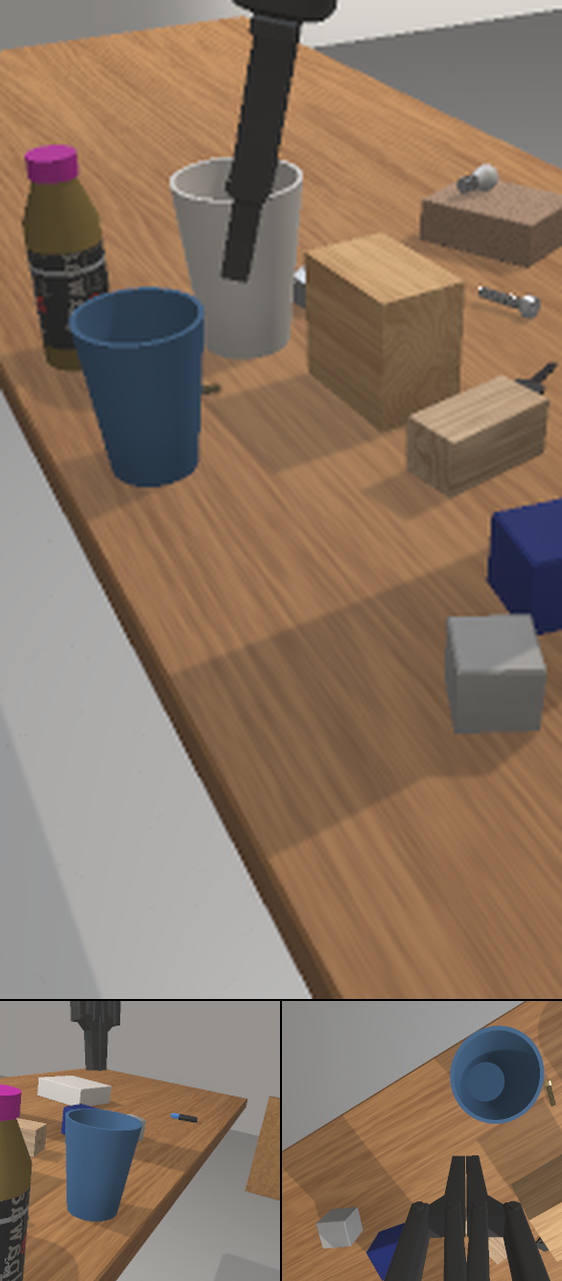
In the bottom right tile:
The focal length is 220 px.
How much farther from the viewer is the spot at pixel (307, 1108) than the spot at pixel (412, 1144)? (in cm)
106.7
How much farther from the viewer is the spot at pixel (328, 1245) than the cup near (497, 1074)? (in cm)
5.1
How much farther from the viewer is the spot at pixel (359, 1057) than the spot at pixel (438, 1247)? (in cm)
92.5
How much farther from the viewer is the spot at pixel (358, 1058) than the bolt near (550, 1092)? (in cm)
100.3
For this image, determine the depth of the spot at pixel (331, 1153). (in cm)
29.5
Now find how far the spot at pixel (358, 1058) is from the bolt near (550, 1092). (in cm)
116.0
